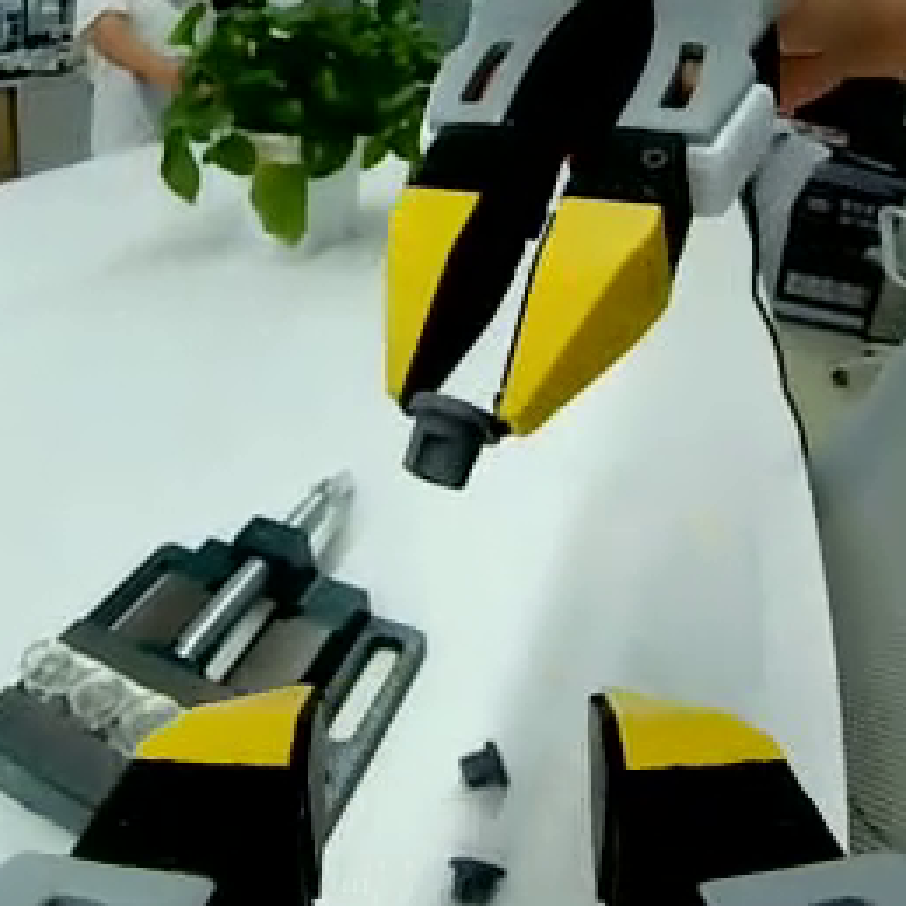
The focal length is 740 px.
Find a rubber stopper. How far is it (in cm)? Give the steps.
Pixel: (442, 446)
Endpoints: (435, 485), (463, 402)
Apparent size = √((463 - 435)² + (485 - 402)²) = 88 px
Actual size ≈ 1.6 cm
Depth = focal length × actual size / apparent size = 740 × 1.6 / 88 = 13.5 cm
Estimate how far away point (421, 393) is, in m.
0.140
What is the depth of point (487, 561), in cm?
35.9
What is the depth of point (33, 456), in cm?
39.6
